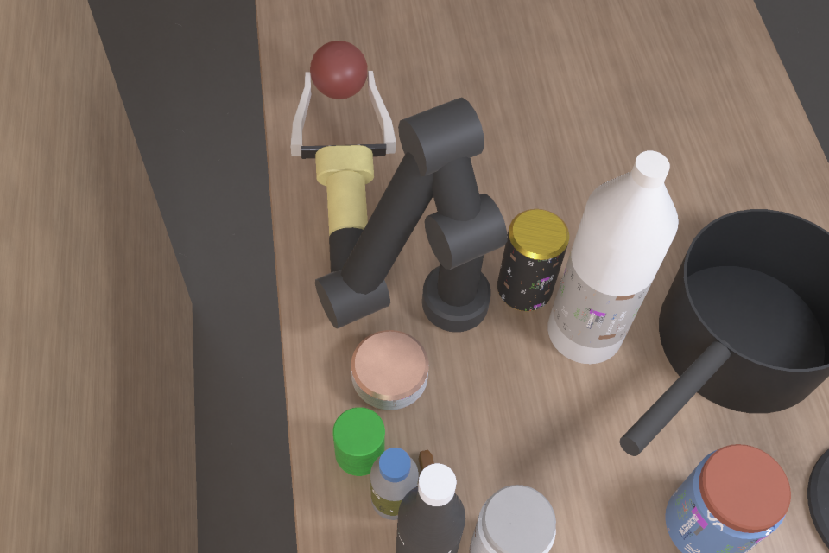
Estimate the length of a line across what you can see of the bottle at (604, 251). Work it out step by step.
True span ≈ 8.5 cm
Edge pixels: (575, 237), (654, 275)
Span in pixels = √((654 − 575)² + (275 − 237)²) = 88 px
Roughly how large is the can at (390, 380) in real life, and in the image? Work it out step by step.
True span ≈ 8.8 cm
Edge pixels: (390, 330), (390, 409)
Span in pixels = 409 − 330 = 79 px
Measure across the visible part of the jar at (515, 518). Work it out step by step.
True span ≈ 7.0 cm
Edge pixels: (477, 518), (554, 518)
Span in pixels = 554 − 477 = 77 px
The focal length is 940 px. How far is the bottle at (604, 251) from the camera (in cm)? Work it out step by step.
Distance = focal length × true span / span in pixels = 940 × 8.5 / 88 = 90.8 cm
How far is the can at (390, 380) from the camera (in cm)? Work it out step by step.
Distance = focal length × true span / span in pixels = 940 × 8.8 / 79 = 104.7 cm
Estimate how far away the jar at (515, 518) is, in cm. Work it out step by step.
Distance = focal length × true span / span in pixels = 940 × 7.0 / 77 = 85.5 cm
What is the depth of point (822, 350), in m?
1.081
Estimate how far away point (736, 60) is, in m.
1.320
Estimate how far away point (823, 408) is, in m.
1.048
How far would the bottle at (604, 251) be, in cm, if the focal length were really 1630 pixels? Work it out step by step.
Distance = focal length × true span / span in pixels = 1630 × 8.5 / 88 = 157.4 cm
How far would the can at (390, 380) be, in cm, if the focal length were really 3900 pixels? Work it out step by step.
Distance = focal length × true span / span in pixels = 3900 × 8.8 / 79 = 434.4 cm
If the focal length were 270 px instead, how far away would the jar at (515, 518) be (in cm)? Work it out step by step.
Distance = focal length × true span / span in pixels = 270 × 7.0 / 77 = 24.5 cm
